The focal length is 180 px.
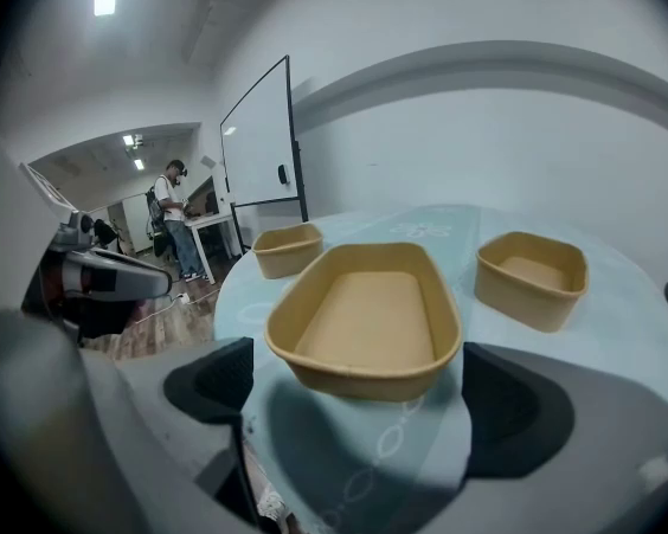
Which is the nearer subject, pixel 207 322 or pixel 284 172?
pixel 284 172

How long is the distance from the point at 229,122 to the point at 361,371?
2.12 m

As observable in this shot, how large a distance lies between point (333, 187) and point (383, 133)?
0.51 m

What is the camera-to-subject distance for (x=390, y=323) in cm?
14.9

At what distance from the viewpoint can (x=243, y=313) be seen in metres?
0.19

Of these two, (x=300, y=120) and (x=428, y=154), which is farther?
(x=300, y=120)

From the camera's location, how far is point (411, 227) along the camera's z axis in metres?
0.44

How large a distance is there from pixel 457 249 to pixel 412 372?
0.29 metres

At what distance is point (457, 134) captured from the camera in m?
0.59

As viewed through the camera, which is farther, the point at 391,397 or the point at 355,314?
the point at 355,314

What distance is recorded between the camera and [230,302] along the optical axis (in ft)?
0.72

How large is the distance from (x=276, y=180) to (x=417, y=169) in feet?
2.88

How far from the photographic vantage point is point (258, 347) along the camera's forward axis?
5.73 inches

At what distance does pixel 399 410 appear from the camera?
0.280 feet

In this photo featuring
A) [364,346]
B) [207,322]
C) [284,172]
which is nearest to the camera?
[364,346]

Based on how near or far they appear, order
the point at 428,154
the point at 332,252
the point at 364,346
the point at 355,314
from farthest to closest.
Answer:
1. the point at 428,154
2. the point at 332,252
3. the point at 355,314
4. the point at 364,346

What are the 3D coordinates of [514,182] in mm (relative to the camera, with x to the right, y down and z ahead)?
(793, -367, 507)

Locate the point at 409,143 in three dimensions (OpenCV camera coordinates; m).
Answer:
(0.385, -0.650, 0.763)

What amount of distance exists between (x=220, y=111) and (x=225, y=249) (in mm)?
2141

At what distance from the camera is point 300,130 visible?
118.9cm

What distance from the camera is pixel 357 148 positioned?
971 millimetres

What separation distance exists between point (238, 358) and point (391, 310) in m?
0.13

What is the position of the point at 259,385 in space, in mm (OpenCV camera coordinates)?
(-54, 84, 112)
